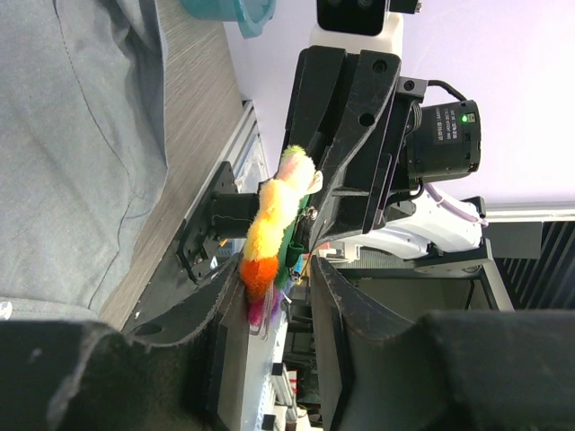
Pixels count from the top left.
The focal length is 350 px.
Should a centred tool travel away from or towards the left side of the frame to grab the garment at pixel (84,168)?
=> towards
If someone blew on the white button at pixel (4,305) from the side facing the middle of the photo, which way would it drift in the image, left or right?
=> left
